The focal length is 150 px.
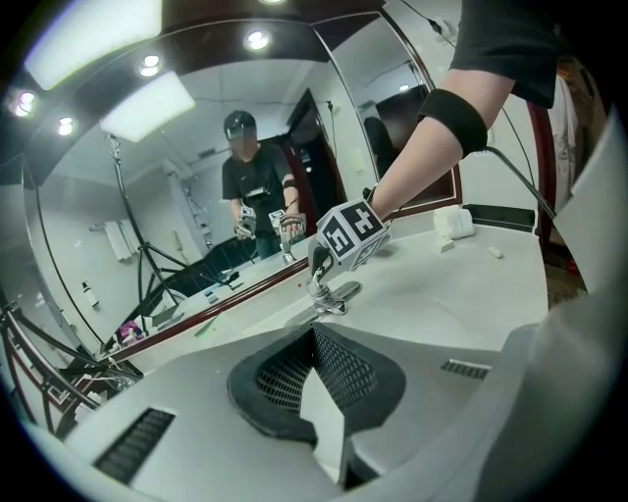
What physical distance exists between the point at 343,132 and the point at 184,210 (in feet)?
6.208

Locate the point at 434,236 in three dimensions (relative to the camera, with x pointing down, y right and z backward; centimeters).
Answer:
(-5.1, 53.6, -53.3)

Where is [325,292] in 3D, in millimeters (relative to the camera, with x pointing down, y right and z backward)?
(115, 38, -373)

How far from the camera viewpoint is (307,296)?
492mm

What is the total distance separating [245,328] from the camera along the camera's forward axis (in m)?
0.425

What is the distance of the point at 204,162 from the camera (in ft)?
5.545

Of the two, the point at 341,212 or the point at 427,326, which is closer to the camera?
the point at 341,212

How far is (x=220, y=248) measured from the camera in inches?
83.91

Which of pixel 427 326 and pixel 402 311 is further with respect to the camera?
pixel 402 311

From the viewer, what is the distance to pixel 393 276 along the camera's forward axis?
0.440m

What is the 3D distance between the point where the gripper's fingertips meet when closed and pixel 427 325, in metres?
0.312

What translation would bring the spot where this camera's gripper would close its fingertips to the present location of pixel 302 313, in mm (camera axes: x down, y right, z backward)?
(142, -32, -314)

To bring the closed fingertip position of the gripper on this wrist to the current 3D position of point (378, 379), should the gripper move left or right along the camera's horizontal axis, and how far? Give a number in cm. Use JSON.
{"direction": "right", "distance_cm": 1.9}

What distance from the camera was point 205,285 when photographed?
156.1cm

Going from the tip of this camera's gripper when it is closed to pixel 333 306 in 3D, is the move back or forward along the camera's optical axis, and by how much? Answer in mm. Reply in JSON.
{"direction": "forward", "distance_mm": 196}

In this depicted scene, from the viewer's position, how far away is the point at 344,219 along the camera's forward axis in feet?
0.618

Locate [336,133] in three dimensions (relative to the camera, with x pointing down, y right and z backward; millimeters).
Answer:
(-849, 188, -926)

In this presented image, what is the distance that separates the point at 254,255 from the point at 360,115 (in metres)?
2.358

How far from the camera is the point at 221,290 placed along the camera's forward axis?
2.512 ft

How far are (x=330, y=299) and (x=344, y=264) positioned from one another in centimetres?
15.9

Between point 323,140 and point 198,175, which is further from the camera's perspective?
point 198,175

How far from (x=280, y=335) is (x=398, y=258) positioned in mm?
548

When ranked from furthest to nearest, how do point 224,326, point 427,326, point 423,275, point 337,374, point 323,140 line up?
1. point 323,140
2. point 423,275
3. point 224,326
4. point 427,326
5. point 337,374

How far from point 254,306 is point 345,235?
1.231 feet

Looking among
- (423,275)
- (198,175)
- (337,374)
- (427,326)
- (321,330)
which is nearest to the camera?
(337,374)

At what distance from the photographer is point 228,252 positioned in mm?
2211

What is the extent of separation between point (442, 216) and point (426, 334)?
19.25 inches
